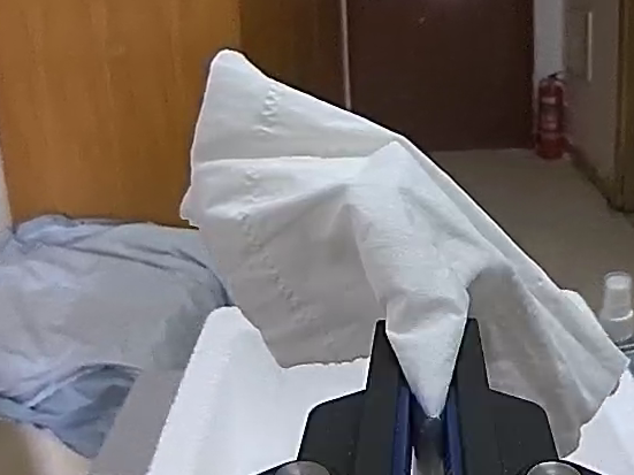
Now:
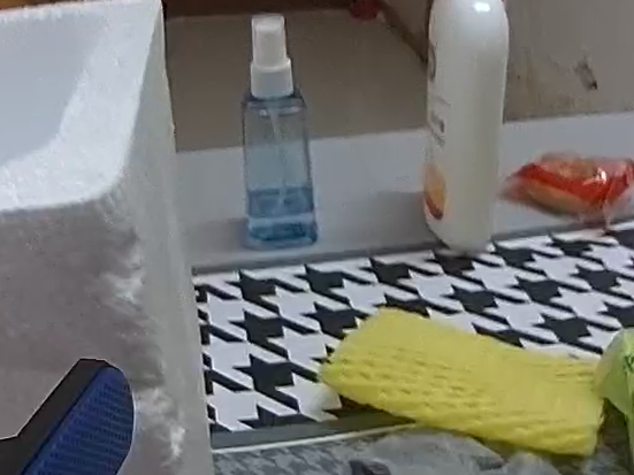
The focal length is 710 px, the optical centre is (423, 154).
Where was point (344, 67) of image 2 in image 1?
[533, 209]
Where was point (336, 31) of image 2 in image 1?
[523, 172]
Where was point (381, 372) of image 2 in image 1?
out of view
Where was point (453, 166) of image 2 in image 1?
out of view
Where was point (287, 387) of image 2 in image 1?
out of view
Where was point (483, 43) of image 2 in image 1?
out of view
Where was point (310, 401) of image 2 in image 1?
out of view
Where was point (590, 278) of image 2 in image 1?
out of view
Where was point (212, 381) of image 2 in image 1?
out of view
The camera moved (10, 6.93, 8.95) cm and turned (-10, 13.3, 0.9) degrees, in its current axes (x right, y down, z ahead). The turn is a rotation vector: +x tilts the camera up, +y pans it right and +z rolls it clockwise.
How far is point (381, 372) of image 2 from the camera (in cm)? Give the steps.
Same point in image 1: out of view, so can't triangulate
Estimated depth ≈ 27.1 cm
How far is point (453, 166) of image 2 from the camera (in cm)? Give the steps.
Same point in image 1: out of view, so can't triangulate
Estimated depth ≈ 37.7 cm
